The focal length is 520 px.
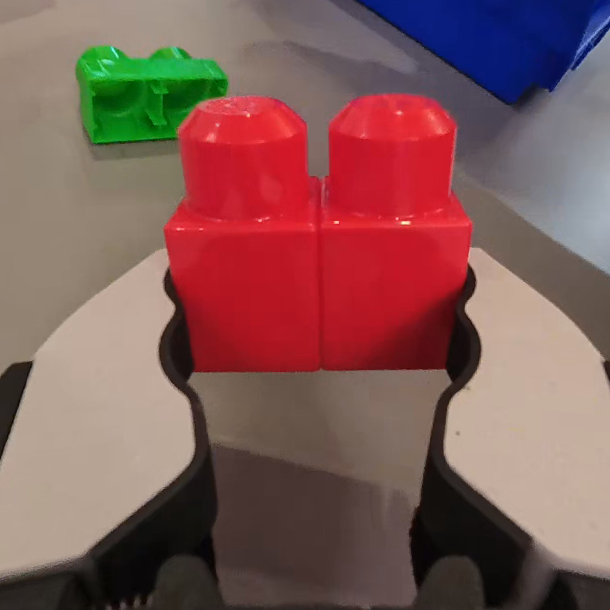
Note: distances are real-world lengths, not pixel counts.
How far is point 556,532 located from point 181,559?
0.147ft

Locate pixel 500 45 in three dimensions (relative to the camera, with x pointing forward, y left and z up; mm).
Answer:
(362, -141, 187)

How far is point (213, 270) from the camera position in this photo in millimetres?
110

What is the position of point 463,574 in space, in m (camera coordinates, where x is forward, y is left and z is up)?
(0.058, -0.018, -0.030)

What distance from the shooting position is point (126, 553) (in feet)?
0.215

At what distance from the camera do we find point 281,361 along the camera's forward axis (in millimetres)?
122

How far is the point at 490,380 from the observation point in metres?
0.085

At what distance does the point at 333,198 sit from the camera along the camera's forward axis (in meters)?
0.110

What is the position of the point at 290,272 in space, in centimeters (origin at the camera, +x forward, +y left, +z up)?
(10.9, 0.3, 0.7)

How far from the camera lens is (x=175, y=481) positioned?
0.070 metres

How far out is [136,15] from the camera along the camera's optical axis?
0.310m

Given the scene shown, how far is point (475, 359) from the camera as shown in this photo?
89mm

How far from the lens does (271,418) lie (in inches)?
7.59
